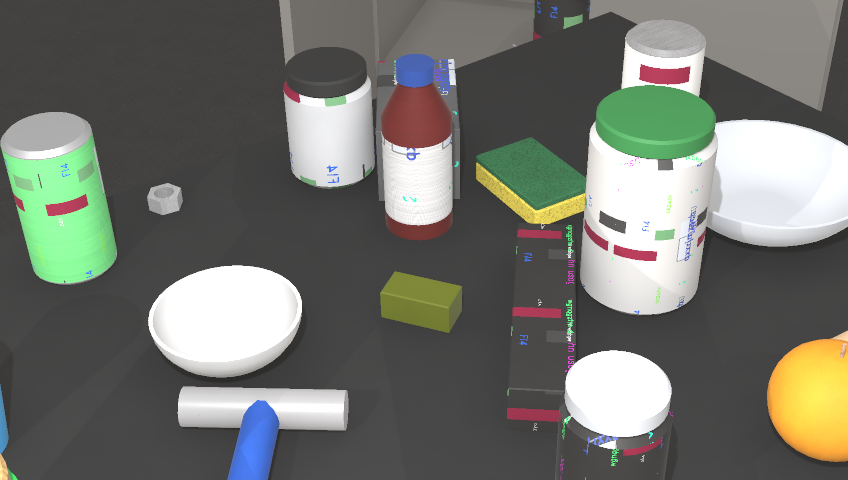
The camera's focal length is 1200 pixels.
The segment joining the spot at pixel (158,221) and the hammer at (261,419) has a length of 29.1 cm.
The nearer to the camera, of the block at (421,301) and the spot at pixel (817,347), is the spot at pixel (817,347).
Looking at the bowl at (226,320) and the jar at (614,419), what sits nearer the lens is the jar.
